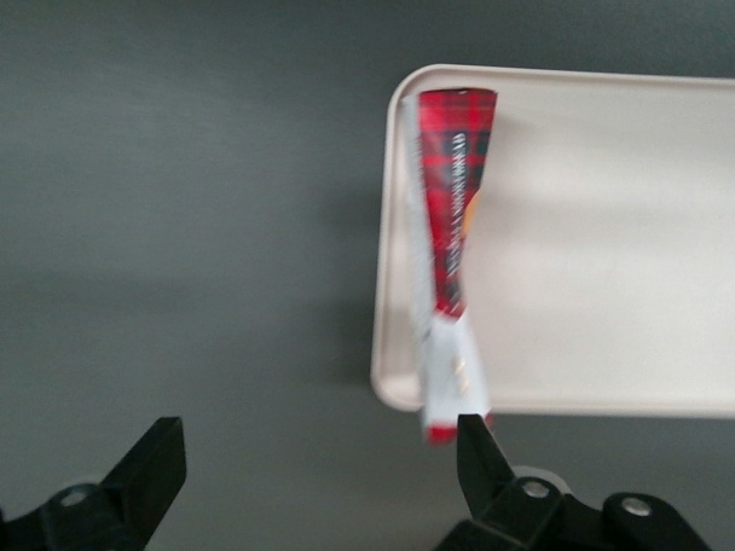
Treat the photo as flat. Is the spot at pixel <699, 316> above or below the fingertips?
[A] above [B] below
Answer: [A]
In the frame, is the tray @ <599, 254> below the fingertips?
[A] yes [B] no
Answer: [B]
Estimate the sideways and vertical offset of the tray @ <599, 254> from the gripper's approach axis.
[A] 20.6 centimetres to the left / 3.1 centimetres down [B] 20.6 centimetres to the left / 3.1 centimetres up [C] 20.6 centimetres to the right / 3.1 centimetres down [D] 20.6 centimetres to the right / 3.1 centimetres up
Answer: [D]
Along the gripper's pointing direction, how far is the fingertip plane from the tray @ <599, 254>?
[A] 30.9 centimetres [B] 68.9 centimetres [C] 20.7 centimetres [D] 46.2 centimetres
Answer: [C]
